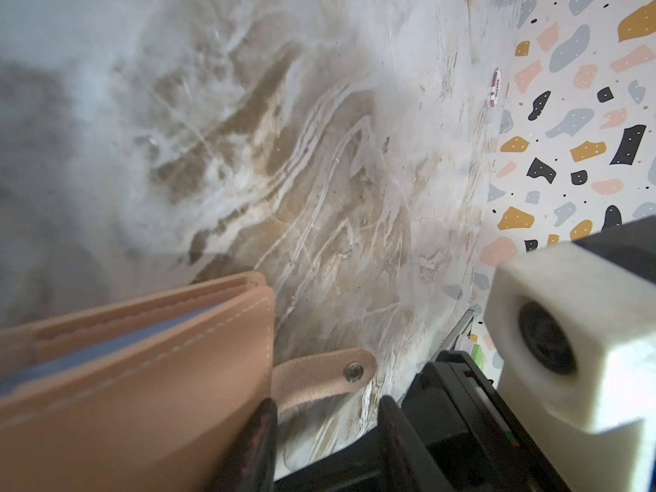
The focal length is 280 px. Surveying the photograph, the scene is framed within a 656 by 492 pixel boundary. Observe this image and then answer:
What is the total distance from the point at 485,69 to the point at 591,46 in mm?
278

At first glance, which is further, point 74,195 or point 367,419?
point 367,419

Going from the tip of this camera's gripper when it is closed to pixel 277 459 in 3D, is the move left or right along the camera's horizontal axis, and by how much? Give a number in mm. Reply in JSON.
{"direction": "left", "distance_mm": 22}

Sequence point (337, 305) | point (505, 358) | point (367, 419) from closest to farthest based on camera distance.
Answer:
point (505, 358) < point (337, 305) < point (367, 419)

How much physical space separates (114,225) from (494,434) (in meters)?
0.142

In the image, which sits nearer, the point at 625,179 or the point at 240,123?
the point at 240,123

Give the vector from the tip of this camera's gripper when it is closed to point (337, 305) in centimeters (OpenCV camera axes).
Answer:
(0.6, -2.5, 5.4)

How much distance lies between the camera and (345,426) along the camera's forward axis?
0.176m

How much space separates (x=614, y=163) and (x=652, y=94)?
0.091m

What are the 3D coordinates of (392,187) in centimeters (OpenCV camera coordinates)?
(4.0, -3.4, 17.6)

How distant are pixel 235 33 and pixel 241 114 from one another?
0.065 ft

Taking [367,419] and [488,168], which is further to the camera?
[488,168]

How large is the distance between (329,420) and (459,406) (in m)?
0.078

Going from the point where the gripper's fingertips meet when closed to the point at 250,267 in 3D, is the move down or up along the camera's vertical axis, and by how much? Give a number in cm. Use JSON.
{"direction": "up", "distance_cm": 4.8}

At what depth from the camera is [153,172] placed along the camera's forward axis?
69 mm

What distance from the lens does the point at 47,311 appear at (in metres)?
0.057

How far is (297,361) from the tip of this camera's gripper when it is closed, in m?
0.031

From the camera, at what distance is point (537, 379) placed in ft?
0.229

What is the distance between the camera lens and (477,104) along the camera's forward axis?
0.310 m

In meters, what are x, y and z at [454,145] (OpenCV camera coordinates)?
(0.121, -0.089, 0.268)

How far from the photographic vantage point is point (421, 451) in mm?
67

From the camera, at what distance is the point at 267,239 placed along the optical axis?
101 mm

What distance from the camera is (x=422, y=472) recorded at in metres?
0.061

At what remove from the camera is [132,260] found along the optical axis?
0.223 ft

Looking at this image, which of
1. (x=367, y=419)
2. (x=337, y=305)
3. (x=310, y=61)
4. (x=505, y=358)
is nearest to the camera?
(x=505, y=358)

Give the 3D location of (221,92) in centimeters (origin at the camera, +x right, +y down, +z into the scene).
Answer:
(-3.0, -4.0, 8.0)
